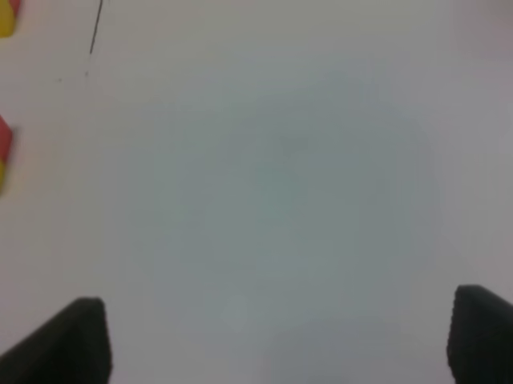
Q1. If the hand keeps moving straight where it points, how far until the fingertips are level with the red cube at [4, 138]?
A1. 35.4 centimeters

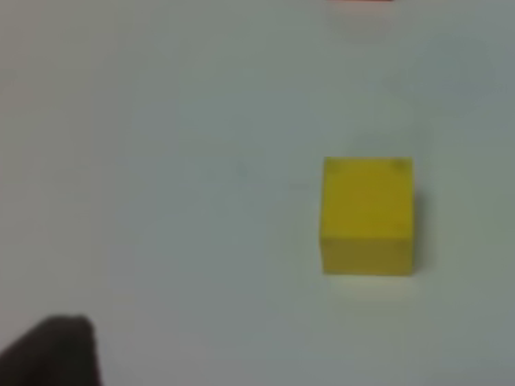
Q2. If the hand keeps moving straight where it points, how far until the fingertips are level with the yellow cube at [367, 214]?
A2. 21.3 centimeters

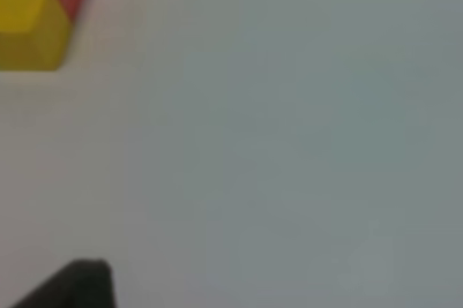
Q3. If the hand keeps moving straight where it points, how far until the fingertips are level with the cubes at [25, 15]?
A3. 32.4 centimeters

